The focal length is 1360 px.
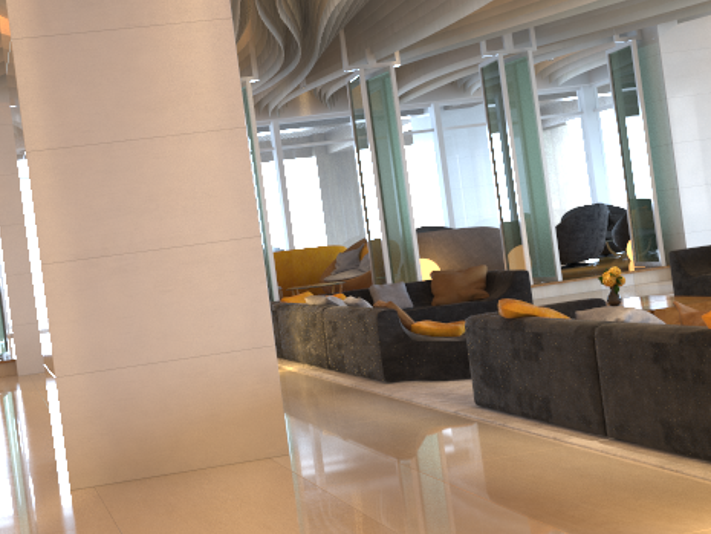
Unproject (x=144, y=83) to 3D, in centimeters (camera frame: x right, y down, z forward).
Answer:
(-118, -103, 751)

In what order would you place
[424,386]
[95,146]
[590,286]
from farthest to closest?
[590,286]
[424,386]
[95,146]

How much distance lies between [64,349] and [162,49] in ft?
5.78

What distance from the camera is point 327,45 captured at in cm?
1751

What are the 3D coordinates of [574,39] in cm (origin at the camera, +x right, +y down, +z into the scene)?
(315, -330, 1989)

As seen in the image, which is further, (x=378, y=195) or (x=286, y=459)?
(x=378, y=195)

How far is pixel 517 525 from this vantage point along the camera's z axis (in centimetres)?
529

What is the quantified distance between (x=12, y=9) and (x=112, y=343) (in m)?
1.92

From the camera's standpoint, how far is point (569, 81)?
26.5 metres

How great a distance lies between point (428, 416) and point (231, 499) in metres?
2.29

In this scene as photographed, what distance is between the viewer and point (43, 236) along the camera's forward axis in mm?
7344

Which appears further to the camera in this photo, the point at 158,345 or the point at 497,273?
the point at 497,273

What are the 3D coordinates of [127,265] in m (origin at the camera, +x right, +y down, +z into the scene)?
(-1.27, -0.01, 7.47)

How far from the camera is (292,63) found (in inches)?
710

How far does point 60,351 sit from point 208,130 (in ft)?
4.87

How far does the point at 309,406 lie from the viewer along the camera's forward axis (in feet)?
32.4

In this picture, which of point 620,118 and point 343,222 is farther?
point 343,222

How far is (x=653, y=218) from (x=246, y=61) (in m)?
6.10

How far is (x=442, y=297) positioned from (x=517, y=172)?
14.3ft

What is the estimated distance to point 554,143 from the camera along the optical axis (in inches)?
1060

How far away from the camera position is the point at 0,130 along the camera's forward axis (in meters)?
16.6

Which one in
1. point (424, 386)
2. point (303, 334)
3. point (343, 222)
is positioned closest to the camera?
point (424, 386)

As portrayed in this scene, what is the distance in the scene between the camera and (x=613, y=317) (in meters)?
7.24
